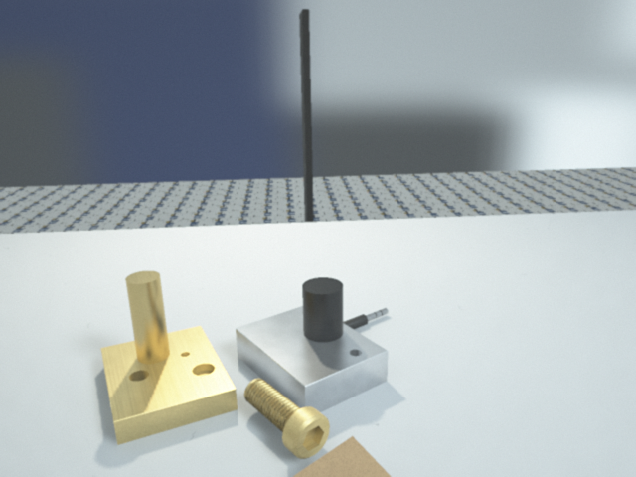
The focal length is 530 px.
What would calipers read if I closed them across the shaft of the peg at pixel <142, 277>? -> 0.026 m.
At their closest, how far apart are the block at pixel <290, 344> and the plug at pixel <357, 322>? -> 0.014 m.
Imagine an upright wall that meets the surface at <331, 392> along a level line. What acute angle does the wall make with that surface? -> 0°.
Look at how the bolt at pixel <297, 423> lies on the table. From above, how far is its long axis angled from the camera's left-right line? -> 50°.
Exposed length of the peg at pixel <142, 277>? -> 0.070 m.
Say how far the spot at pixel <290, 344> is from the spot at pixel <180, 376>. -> 0.089 m.
